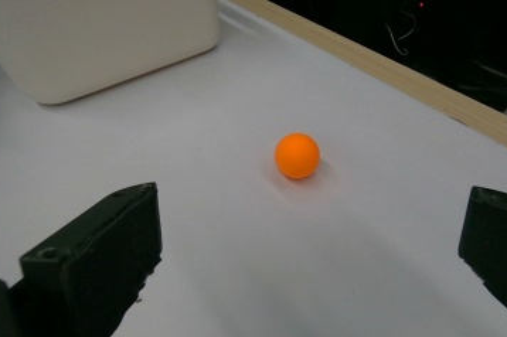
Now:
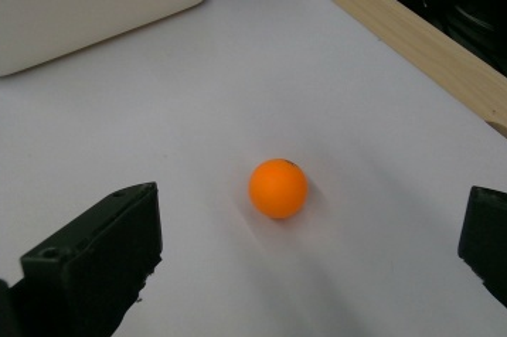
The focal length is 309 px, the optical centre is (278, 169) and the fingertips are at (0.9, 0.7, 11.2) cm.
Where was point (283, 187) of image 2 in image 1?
[302, 151]
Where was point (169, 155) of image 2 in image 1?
[202, 147]
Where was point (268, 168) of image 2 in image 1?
[289, 138]
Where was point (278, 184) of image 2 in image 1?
[298, 149]
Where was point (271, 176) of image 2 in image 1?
[293, 143]
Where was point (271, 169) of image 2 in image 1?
[292, 138]
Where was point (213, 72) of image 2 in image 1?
[229, 92]
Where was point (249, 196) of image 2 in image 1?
[275, 161]
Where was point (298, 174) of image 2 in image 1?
[312, 143]
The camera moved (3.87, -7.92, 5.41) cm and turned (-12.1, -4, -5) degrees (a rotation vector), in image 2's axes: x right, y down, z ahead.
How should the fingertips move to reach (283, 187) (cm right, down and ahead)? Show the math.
Same point in image 1: (302, 151)
Lens distortion: small
With the camera's turn undone = (302, 151) rotated by (12.1, 4, 5) degrees = (330, 87)
Parallax in y = 87 - 187 = -100 px
Pixels from centre = 87 - 169 = -82 px
Depth = (focal length · move down - pixels from centre · move ahead) / parallax = (309 · (-7.92) - (-82) · 5.41) / (-100) = (-2447.28 - (-443.62)) / (-100) = -2003.66 / (-100) = 20.0 cm
Right of the camera = (x - centre x) · depth / focal length = (283 - 278) · 20.0 / 309 = 0.3 cm
Down from the camera = (y - centre y) · depth / focal length = (187 - 169) · 20.0 / 309 = 1.2 cm
Offset = (right, down, depth) - fingertips = (0.3, 1.2, 20.0) - (0.9, 0.7, 11.2) = (-0.6, 0.5, 8.8) cm
Would the fingertips close on that exact spot? no
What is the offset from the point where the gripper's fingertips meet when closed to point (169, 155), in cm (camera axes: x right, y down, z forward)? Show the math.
Same point in image 1: (202, 147)
Lens distortion: small
With the camera's turn undone = (202, 147) rotated by (12.1, 4, 5) degrees = (227, 74)
Parallax in y = 74 - 155 = -81 px
Pixels from centre = 74 - 169 = -95 px
Depth = (focal length · move down - pixels from centre · move ahead) / parallax = (309 · (-7.92) - (-95) · 5.41) / (-81) = (-2447.28 - (-513.95)) / (-81) = -1933.33 / (-81) = 23.9 cm
Right of the camera = (x - centre x) · depth / focal length = (169 - 278) · 23.9 / 309 = -8.4 cm
Down from the camera = (y - centre y) · depth / focal length = (155 - 169) · 23.9 / 309 = -1.1 cm
Offset = (right, down, depth) - fingertips = (-8.4, -1.1, 23.9) - (0.9, 0.7, 11.2) = (-9.3, -1.8, 12.7) cm
Would the fingertips close on that exact spot? no
